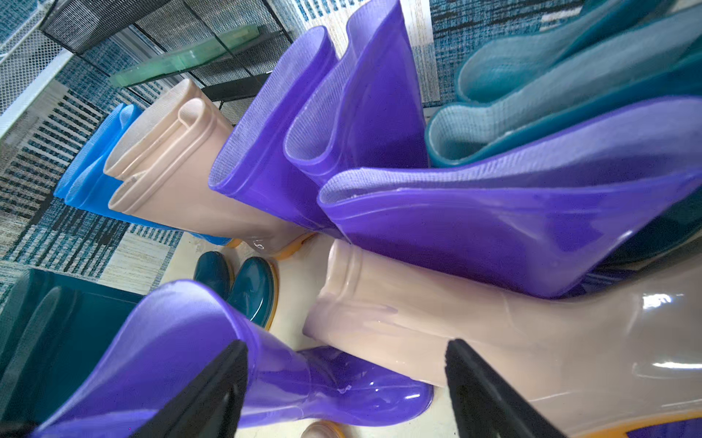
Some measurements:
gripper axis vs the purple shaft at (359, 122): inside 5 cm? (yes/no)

No

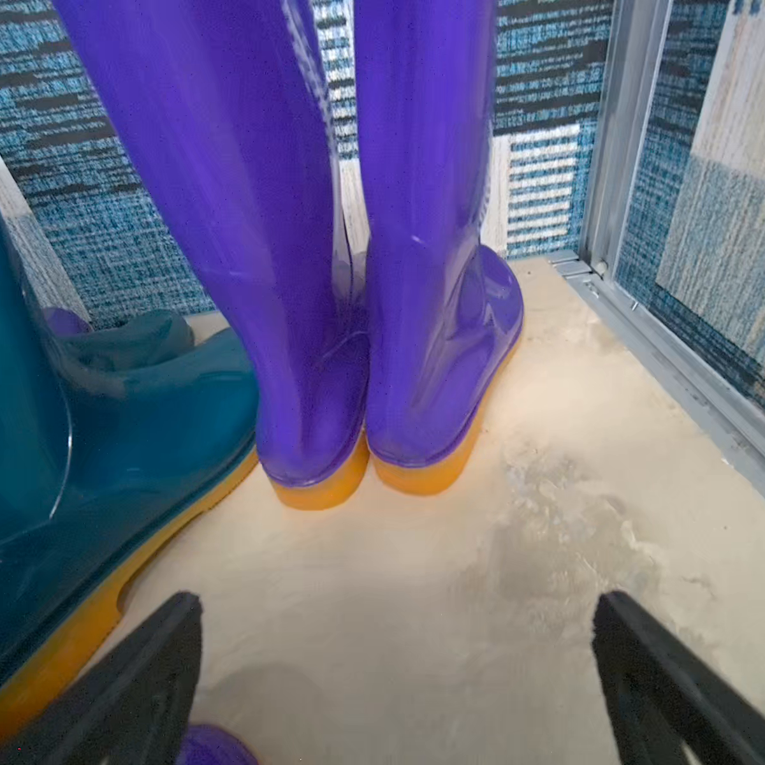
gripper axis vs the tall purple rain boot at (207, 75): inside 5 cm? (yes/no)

No

